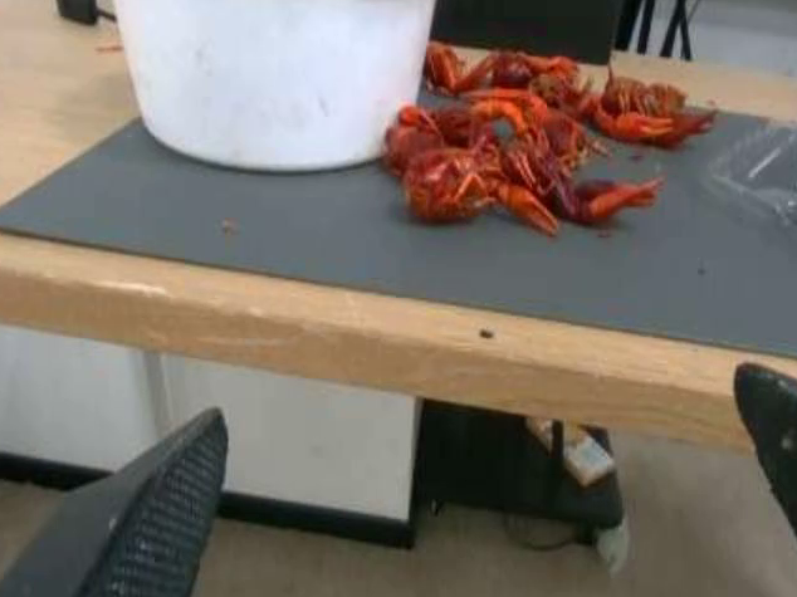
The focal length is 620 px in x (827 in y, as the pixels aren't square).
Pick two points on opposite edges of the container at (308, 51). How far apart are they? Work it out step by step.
Physical size ≈ 17.7 cm
Edges: (120, 30), (421, 65)
Size in the image = √((421 − 120)² + (65 − 30)²) = 303 px
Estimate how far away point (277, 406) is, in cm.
112.0
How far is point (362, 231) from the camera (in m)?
0.319
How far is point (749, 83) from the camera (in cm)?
72.9
